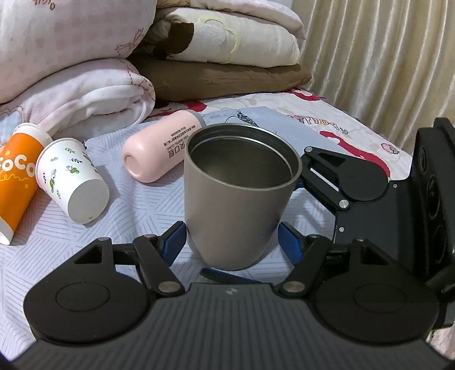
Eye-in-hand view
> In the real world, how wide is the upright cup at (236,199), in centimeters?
About 6.3 centimeters, judging by the image.
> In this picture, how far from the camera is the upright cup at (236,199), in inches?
4.3 inches from the camera.
